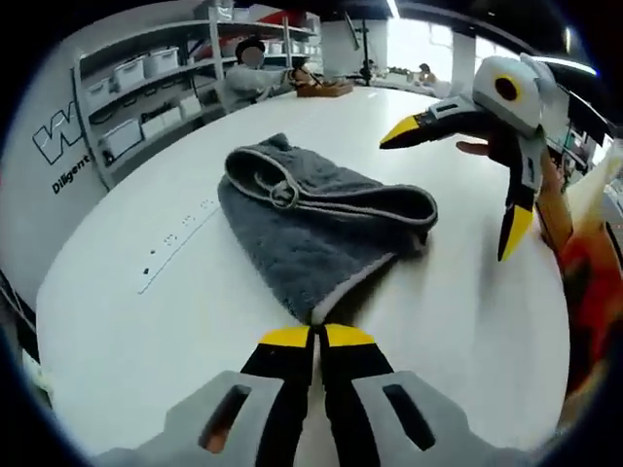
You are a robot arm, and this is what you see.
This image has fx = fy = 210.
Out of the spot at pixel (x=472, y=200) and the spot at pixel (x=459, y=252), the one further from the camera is the spot at pixel (x=472, y=200).
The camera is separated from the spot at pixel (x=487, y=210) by 24.9 centimetres.
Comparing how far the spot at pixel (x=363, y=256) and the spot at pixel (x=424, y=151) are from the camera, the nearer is the spot at pixel (x=363, y=256).
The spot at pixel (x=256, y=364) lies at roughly 6.6 centimetres from the camera.
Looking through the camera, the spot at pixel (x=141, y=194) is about 37.5 centimetres away.
